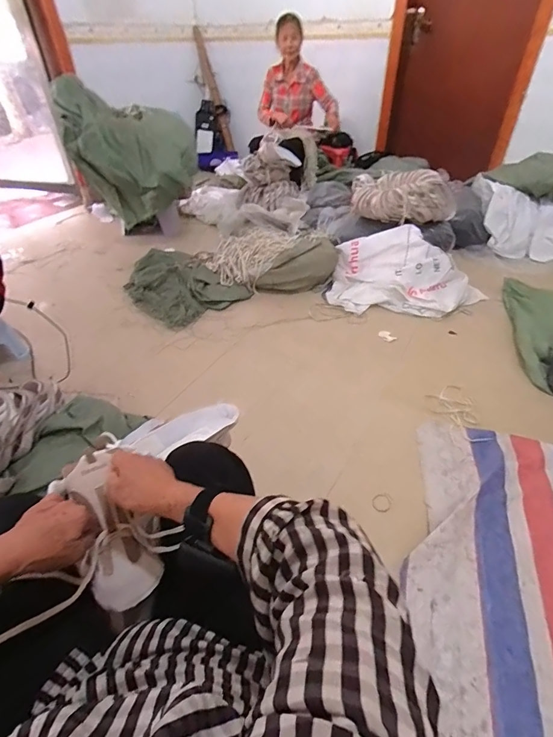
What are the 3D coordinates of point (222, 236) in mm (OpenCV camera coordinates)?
(-295, -724, 2089)

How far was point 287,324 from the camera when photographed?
5.511ft

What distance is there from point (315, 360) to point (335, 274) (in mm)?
746

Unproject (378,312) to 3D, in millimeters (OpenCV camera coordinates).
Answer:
(458, -253, 1712)

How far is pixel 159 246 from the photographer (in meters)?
2.59

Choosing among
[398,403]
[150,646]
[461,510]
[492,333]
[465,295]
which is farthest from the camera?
[465,295]

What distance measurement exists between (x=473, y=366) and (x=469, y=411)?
26.1 centimetres

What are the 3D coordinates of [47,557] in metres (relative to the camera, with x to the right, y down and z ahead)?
(-0.239, 0.198, 0.399)

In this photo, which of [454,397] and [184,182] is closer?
[454,397]

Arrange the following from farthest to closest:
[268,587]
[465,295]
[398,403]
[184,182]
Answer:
[184,182] → [465,295] → [398,403] → [268,587]

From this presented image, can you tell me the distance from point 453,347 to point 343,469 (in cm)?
77.2

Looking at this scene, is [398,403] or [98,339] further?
[98,339]

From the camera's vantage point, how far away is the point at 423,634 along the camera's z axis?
2.536 feet

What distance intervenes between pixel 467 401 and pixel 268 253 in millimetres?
1102

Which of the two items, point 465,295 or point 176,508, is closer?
point 176,508

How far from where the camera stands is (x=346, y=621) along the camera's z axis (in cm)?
22.5

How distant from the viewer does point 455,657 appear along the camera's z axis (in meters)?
0.75

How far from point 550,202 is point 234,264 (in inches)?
68.47

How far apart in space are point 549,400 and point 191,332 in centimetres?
140.0

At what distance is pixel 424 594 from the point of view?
83.9cm

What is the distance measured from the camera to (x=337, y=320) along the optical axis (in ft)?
5.52

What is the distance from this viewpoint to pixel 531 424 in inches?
47.49

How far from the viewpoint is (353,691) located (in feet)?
0.57
